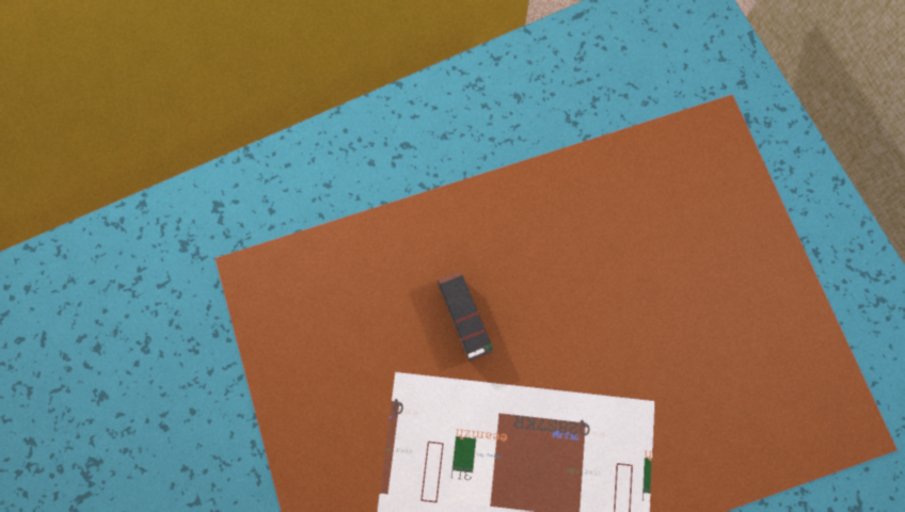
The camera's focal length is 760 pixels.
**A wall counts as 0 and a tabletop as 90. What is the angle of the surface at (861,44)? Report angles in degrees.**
Approx. 0°.

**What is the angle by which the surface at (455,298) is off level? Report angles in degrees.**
Approx. 0°.

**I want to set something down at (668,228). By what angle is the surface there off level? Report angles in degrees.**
Approx. 0°.

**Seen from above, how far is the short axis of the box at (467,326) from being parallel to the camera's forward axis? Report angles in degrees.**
Approx. 68°.

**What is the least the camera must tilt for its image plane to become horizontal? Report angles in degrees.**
Approx. 14°.

